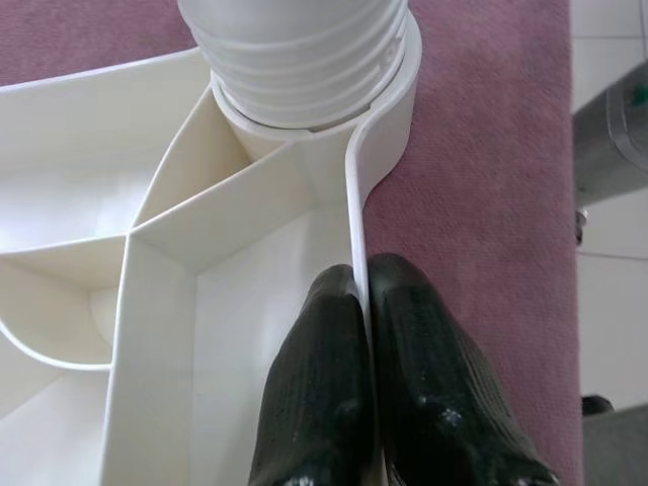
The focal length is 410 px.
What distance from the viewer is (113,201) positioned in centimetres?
18.3

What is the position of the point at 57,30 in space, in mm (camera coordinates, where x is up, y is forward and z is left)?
(107, 207, 137)

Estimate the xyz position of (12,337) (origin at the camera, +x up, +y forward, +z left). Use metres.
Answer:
(-0.031, 0.131, 0.100)

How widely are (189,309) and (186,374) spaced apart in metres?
0.022

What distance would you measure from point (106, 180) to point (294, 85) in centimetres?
12.9

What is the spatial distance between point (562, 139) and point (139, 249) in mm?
140

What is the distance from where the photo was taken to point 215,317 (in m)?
0.145

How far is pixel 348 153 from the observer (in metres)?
0.107

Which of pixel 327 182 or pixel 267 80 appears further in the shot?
pixel 327 182

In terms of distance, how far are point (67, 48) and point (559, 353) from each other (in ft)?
0.802

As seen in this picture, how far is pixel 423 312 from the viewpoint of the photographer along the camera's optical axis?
0.219 ft

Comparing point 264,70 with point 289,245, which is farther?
point 289,245

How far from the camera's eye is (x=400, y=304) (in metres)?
0.068

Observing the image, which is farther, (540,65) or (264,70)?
(540,65)

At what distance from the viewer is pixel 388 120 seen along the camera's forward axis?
0.390ft

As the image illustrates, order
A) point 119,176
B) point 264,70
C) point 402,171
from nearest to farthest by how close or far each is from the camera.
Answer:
point 264,70
point 402,171
point 119,176

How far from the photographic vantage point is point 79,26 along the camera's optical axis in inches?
8.01

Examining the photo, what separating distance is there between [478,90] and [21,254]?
0.168m

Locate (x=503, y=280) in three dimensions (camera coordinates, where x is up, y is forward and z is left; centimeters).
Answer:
(-1.2, 12.2, -5.2)

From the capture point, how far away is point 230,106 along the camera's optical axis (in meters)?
0.123

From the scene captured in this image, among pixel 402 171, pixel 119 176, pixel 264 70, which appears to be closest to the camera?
pixel 264 70

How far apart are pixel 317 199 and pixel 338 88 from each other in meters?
0.051

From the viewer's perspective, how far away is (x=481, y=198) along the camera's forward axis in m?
0.131
